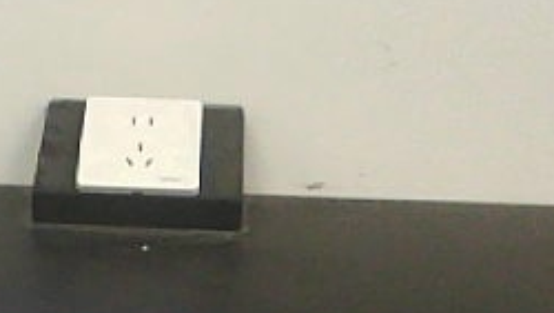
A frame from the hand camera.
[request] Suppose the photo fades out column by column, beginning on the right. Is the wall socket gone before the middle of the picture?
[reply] no
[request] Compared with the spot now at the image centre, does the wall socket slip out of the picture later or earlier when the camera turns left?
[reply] later
